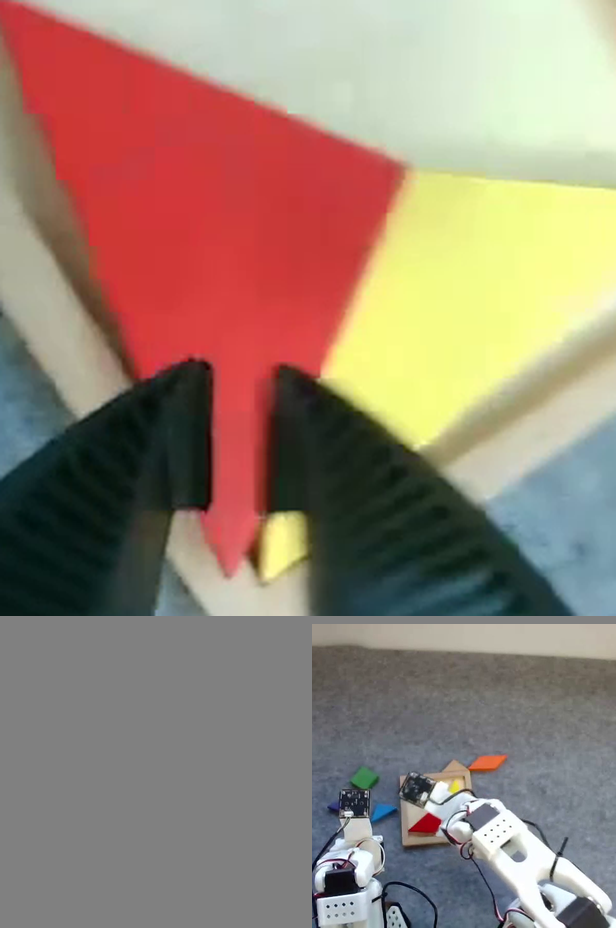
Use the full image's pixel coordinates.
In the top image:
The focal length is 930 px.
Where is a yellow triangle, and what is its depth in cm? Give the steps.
Location: (503, 278)
Edge pixels: (427, 174), (555, 347)
Size in the image = √((555 - 427)² + (347 - 174)²) = 215 px
True size ≈ 3.8 cm
Distance = focal length · true size / size in the image = 930 · 3.8 / 215 = 16.4 cm
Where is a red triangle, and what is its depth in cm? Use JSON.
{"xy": [203, 203], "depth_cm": 14.2}
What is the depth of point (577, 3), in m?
0.156
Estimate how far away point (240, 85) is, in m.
0.149
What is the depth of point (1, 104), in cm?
14.3
